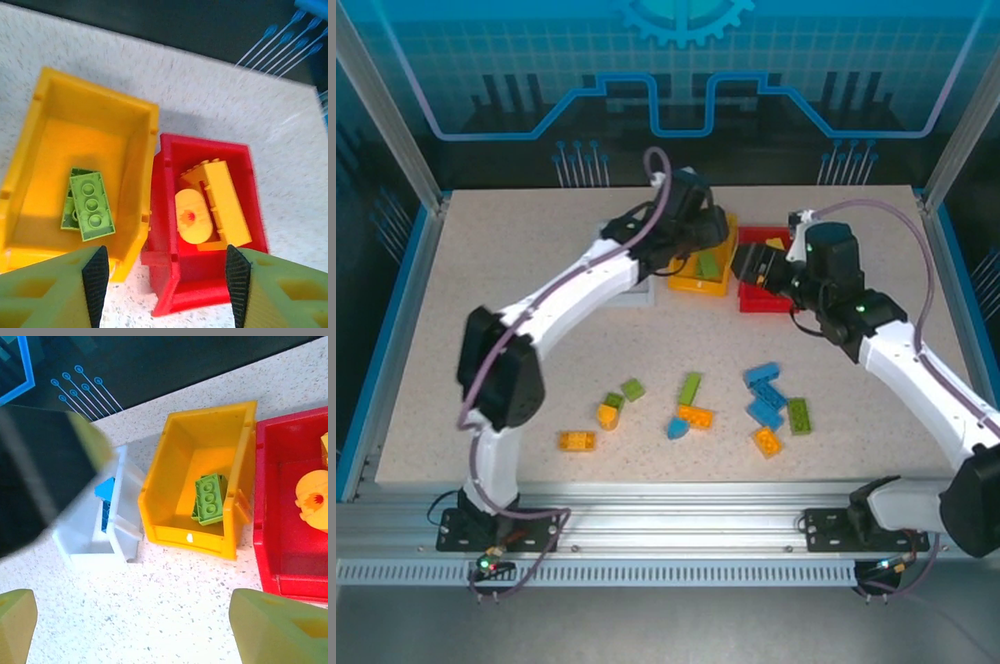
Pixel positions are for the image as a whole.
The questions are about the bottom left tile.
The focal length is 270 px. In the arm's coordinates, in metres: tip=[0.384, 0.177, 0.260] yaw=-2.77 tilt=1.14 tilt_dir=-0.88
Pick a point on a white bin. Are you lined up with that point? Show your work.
White bin: pixel (79, 540)
Spot straight below the gripper: (271, 649)
Offset right in the picture ≈ -0.246 m
Offset up in the picture ≈ 0.172 m
Picture right, in the arm's axes = (cos(yaw), sin(yaw)) = (cos(-2.77), sin(-2.77)) = (-0.932, -0.363)
Picture up, in the arm's axes = (-sin(yaw), cos(yaw)) = (0.363, -0.932)
Move = offset right × picture right + offset up × picture up = -0.246 × (-0.932, -0.363) + 0.172 × (0.363, -0.932) = (0.292, -0.071) m
Goal = tip + move = (0.384, 0.177) + (0.292, -0.071) = (0.676, 0.106) m
Length of the move = √(0.292² + (-0.071)²) = 0.301 m
Lined up (within 0.02 m)? 0.301 ≥ 0.02, so no
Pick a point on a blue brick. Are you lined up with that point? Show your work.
Blue brick: pixel (104, 492)
Spot straight below the gripper: (271, 649)
Offset right in the picture ≈ -0.172 m
Offset up in the picture ≈ 0.224 m
Picture right, in the arm's axes = (cos(yaw), sin(yaw)) = (cos(-2.77), sin(-2.77)) = (-0.932, -0.363)
Picture up, in the arm's axes = (-sin(yaw), cos(yaw)) = (0.363, -0.932)
Move = offset right × picture right + offset up × picture up = -0.172 × (-0.932, -0.363) + 0.224 × (0.363, -0.932) = (0.242, -0.146) m
Goal = tip + move = (0.384, 0.177) + (0.242, -0.146) = (0.626, 0.031) m
Length of the move = √(0.242² + (-0.146)²) = 0.283 m
Lined up (within 0.02 m)? 0.283 ≥ 0.02, so no
